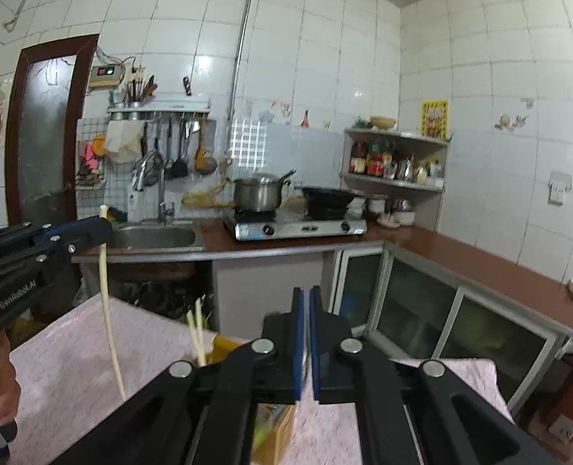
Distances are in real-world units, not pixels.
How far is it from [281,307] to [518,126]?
5.715ft

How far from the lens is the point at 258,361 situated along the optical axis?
7.6 centimetres

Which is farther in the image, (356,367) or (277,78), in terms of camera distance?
(277,78)

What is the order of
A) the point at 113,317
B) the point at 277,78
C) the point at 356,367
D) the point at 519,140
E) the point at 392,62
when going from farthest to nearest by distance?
the point at 392,62
the point at 277,78
the point at 519,140
the point at 113,317
the point at 356,367

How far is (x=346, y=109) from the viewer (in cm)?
175.4

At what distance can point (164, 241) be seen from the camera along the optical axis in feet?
3.728

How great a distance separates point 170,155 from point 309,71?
3.503ft

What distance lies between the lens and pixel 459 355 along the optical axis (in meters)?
0.972

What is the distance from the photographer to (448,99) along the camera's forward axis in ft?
4.799

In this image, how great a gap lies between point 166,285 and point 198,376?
137.4 cm

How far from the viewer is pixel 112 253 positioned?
3.008 ft

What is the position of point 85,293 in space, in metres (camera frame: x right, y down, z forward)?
(-1.143, 0.349, 1.158)

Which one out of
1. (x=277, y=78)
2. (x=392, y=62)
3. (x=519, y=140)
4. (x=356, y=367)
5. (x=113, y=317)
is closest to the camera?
(x=356, y=367)

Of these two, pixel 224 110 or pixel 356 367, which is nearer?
pixel 356 367

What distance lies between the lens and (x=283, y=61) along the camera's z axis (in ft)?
4.849

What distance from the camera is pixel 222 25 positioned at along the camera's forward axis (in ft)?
4.112

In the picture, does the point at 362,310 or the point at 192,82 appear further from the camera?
the point at 362,310

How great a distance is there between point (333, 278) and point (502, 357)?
3.104ft

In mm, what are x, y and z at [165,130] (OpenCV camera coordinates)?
(-685, -562, 1297)

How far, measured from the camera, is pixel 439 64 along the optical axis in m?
1.459

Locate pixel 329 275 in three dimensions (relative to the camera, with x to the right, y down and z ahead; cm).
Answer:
(22.6, 22.7, 137.0)

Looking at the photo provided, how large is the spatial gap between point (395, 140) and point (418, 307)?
1176 mm

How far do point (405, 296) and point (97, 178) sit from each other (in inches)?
71.77
